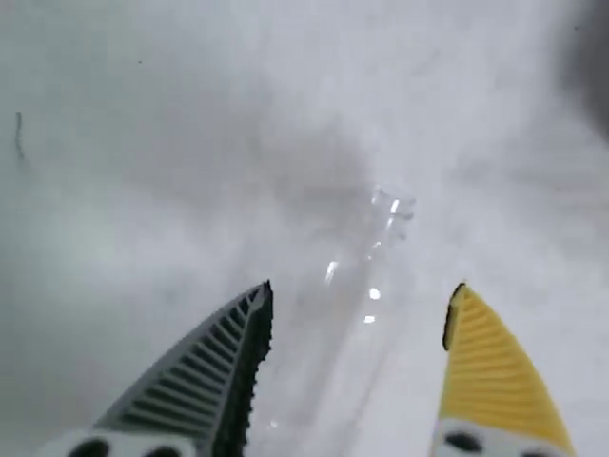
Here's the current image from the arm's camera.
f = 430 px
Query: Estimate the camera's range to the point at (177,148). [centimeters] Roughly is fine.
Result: 15
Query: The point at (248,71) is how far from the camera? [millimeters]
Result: 147
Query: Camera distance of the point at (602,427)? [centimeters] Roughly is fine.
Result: 18
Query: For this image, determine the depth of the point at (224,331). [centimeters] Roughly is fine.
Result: 11
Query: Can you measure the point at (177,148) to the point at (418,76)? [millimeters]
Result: 88
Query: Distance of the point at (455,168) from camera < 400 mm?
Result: yep
